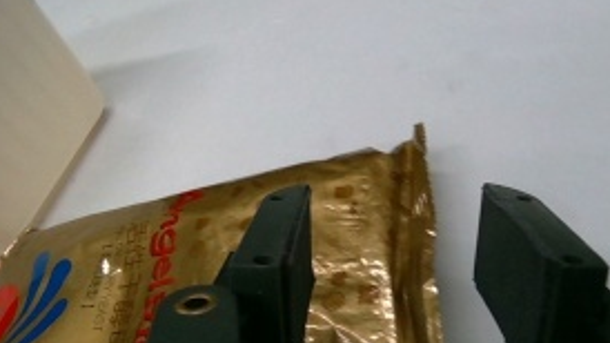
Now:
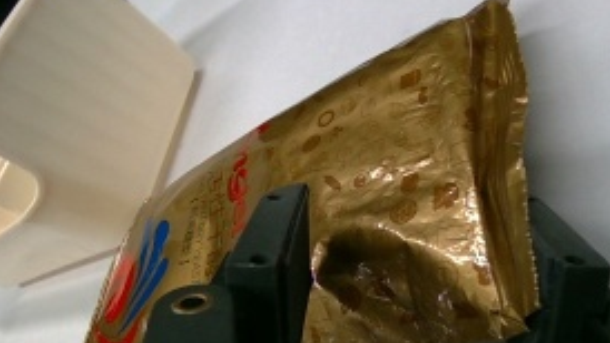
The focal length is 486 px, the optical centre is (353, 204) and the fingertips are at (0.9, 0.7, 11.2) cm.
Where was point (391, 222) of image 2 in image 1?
[322, 308]
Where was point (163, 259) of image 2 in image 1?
[61, 298]
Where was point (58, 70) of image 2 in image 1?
out of view
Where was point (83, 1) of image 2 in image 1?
[5, 11]
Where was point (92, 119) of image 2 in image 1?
out of view
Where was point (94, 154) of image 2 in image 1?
out of view
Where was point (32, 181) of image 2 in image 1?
out of view
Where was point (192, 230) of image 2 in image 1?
[101, 276]
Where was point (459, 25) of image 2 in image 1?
[386, 159]
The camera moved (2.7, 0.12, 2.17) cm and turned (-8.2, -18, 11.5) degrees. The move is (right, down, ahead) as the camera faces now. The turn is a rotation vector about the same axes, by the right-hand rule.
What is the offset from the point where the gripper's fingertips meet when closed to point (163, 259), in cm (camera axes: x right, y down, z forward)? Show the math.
Same point in image 1: (61, 298)
Lens distortion: small
Without the rotation = (61, 298) rotated by (8.2, 18, -11.5) degrees = (258, 255)
Shift in x = 258 - 163 = 95 px
Pixels from centre = 258 - 353 = -95 px
Depth = (focal length × move right - pixels from centre × move ahead) / shift = (486 × 2.7 - (-95) × 2.17) / 95 = (1312.2 - (-206.15)) / 95 = 1518.35 / 95 = 16.0 cm
Right of the camera = (x - centre x) × depth / focal length = (163 - 353) × 16.0 / 486 = -6.3 cm
Down from the camera = (y - centre y) × depth / focal length = (259 - 204) × 16.0 / 486 = 1.8 cm
Offset = (right, down, depth) - fingertips = (-6.3, 1.8, 16.0) - (0.9, 0.7, 11.2) = (-7.2, 1.1, 4.8) cm
Between the fingers? no
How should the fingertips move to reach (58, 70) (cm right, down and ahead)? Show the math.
Same point in image 1: out of view, so can't triangulate
Estimated depth ≈ 22.1 cm
Right of the camera = (x - centre x) × depth / focal length = (58 - 353) × 22.1 / 486 = -13.4 cm
Down from the camera = (y - centre y) × depth / focal length = (70 - 204) × 22.1 / 486 = -6.1 cm
Offset = (right, down, depth) - fingertips = (-13.4, -6.1, 22.1) - (0.9, 0.7, 11.2) = (-14.3, -6.8, 10.9) cm
Between the fingers? no
